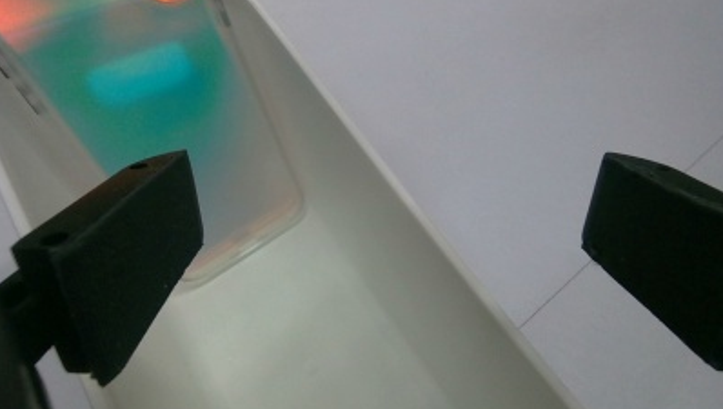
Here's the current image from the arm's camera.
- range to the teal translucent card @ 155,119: 17.4 cm.
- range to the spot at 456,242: 21.8 cm.
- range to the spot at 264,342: 18.6 cm.
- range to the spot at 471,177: 23.7 cm.
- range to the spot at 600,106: 27.3 cm.
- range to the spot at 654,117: 27.4 cm.
